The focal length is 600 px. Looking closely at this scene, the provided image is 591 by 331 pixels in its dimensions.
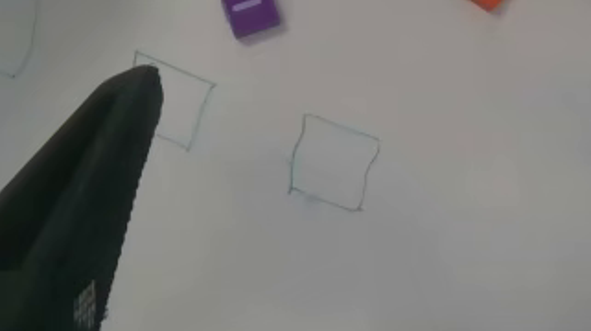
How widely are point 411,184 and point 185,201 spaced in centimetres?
14.0

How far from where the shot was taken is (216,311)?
0.372 m

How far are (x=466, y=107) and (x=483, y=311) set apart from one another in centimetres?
12.8

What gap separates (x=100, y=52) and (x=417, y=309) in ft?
0.825

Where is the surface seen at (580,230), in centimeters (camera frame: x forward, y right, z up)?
(37.3, 18.2, -4.2)

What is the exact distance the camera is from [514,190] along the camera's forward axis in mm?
373

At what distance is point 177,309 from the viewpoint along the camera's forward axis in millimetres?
372

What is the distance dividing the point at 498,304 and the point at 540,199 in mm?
71

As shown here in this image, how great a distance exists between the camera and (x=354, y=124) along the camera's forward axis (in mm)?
372

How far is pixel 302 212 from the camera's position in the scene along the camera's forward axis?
1.222 feet

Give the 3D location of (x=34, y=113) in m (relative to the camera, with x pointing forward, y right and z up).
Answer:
(0.371, -0.158, 0.032)

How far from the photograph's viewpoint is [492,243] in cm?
37.3

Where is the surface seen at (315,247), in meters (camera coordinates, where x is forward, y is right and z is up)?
(0.373, 0.013, -0.050)

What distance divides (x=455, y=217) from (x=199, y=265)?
16.0cm

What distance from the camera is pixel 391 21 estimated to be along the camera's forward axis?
37.2cm

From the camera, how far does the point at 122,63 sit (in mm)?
371

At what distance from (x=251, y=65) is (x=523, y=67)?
17.4cm

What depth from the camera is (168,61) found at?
0.371 meters
